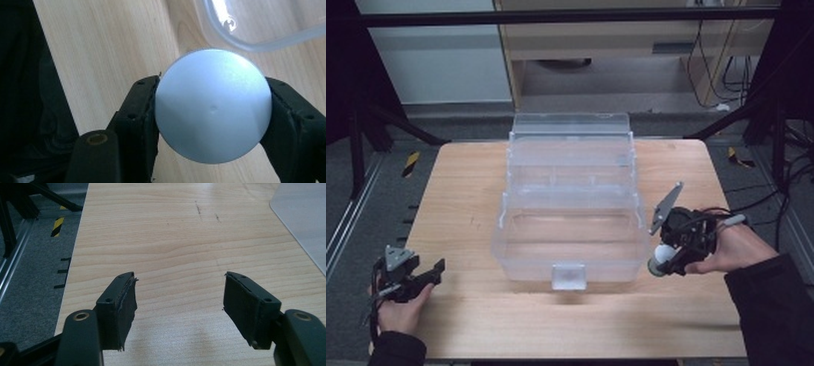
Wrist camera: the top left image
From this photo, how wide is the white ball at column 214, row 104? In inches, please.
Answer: 1.6 in
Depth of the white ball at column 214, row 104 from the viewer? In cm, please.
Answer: 8.5 cm
